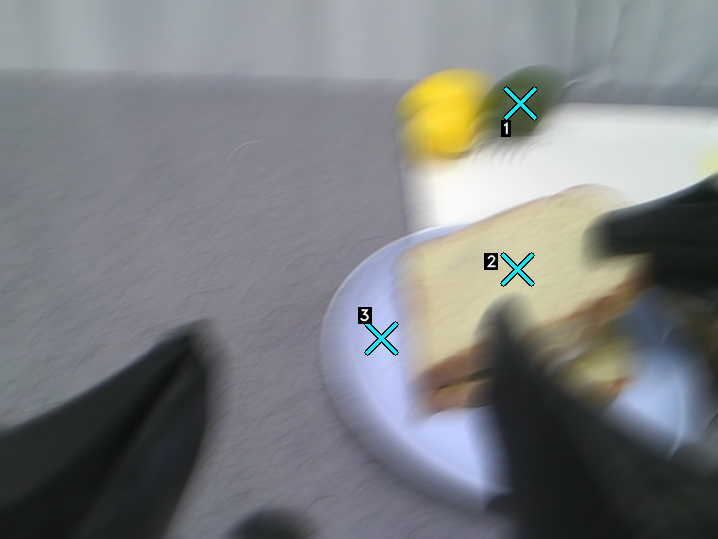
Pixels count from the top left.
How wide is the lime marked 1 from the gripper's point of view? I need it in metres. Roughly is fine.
0.06 m
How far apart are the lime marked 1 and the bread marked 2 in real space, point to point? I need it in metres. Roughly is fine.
0.31 m
